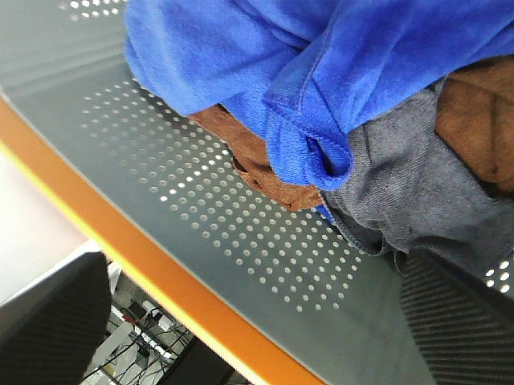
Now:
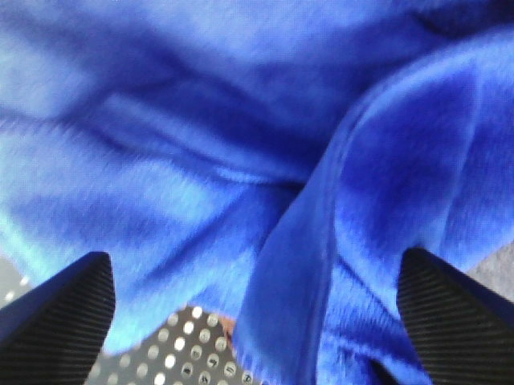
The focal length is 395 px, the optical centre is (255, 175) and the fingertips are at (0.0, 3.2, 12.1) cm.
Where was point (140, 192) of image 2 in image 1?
[229, 27]
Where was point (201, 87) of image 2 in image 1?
out of view
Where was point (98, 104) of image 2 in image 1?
out of view
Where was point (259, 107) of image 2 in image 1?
out of view
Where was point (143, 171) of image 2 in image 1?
[233, 16]
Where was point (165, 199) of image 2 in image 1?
[240, 35]
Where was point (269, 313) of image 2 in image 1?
[282, 81]
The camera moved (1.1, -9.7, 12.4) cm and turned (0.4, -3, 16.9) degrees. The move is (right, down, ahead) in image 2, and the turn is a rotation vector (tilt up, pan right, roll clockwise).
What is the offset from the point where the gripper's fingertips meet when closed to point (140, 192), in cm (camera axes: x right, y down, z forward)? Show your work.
Match in image 1: (229, 27)
Lens distortion: small
With the camera's turn undone = (229, 27) rotated by (-0.4, 3, -16.9) degrees = (208, 42)
Shift in y = 42 - 192 = -150 px
Pixels from centre = 42 - 175 = -133 px
Depth = (focal length · move down - pixels from centre · move ahead) / shift = (395 · (-9.7) - (-133) · 12.4) / (-150) = (-3831.5 - (-1649.2)) / (-150) = -2182.3 / (-150) = 14.5 cm
Right of the camera = (x - centre x) · depth / focal length = (140 - 255) · 14.5 / 395 = -4.2 cm
Down from the camera = (y - centre y) · depth / focal length = (192 - 175) · 14.5 / 395 = 0.6 cm
From the fingertips = (right, down, depth) - fingertips = (-4.2, 0.6, 14.5) - (0.0, 3.2, 12.1) = (-4.2, -2.6, 2.4) cm
Would the fingertips close on that exact spot? no
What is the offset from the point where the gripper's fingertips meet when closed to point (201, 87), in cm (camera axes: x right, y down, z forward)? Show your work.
Match in image 1: out of view, so can't triangulate
Depth by eye ≈ 14.2 cm
Right of the camera = (x - centre x) · depth / focal length = (201 - 255) · 14.2 / 395 = -1.9 cm
Down from the camera = (y - centre y) · depth / focal length = (87 - 175) · 14.2 / 395 = -3.2 cm
From the fingertips = (right, down, depth) - fingertips = (-1.9, -3.2, 14.2) - (0.0, 3.2, 12.1) = (-1.9, -6.4, 2.1) cm
Would the fingertips close on that exact spot? no
